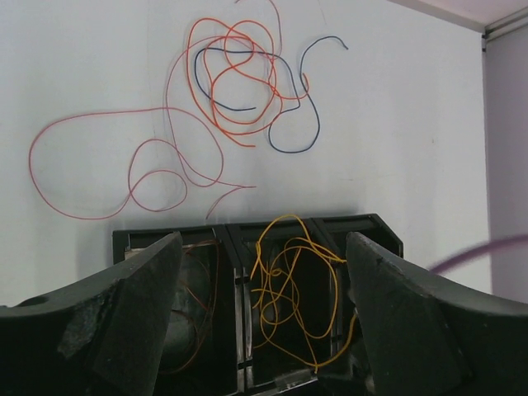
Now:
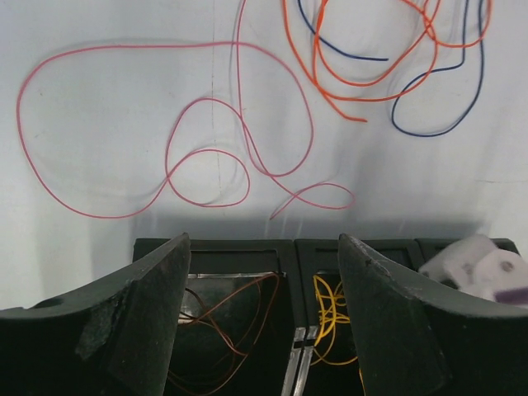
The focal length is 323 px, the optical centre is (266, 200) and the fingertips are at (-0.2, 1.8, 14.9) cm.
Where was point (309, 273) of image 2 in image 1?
[238, 240]
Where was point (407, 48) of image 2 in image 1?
[267, 103]
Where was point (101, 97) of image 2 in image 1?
[83, 144]
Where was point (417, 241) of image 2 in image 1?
[311, 219]
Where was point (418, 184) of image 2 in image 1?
[301, 183]
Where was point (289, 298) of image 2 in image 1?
[227, 253]
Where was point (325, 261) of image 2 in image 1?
[248, 233]
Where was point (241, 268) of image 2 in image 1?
[190, 240]
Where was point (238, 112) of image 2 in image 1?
[174, 146]
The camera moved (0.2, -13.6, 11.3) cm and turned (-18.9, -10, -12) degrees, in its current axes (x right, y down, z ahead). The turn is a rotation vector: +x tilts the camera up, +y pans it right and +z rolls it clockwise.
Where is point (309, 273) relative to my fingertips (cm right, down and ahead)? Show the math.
In image 1: (238, 240)
Lens distortion: small
Corrected for the turn = (238, 240) rotated by (18.9, 10, 12) degrees = (298, 132)
Shift in y = 132 - 273 = -141 px
Pixels from centre = 132 - 200 = -68 px
Depth = (focal length · move down - pixels from centre · move ahead) / shift = (323 · (-13.6) - (-68) · 11.3) / (-141) = (-4392.8 - (-768.4)) / (-141) = -3624.4 / (-141) = 25.7 cm
Right of the camera = (x - centre x) · depth / focal length = (309 - 266) · 25.7 / 323 = 3.4 cm
Down from the camera = (y - centre y) · depth / focal length = (273 - 200) · 25.7 / 323 = 5.8 cm
From the fingertips = (right, down, depth) - fingertips = (3.4, 5.8, 25.7) - (-0.2, 1.8, 14.9) = (3.6, 4.0, 10.8) cm
Between the fingers? no
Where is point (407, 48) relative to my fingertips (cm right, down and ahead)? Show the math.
In image 1: (267, 103)
Lens distortion: small
Corrected for the turn = (267, 103) rotated by (18.9, 10, 12) degrees = (367, -25)
Shift in y = -25 - 48 = -73 px
Pixels from centre = -25 - 200 = -225 px
Depth = (focal length · move down - pixels from centre · move ahead) / shift = (323 · (-13.6) - (-225) · 11.3) / (-73) = (-4392.8 - (-2542.5)) / (-73) = -1850.3 / (-73) = 25.3 cm
Right of the camera ≈ 11.1 cm
Down from the camera ≈ -12.1 cm
From the fingertips = (right, down, depth) - fingertips = (11.1, -12.1, 25.3) - (-0.2, 1.8, 14.9) = (11.3, -13.9, 10.4) cm
Between the fingers? no
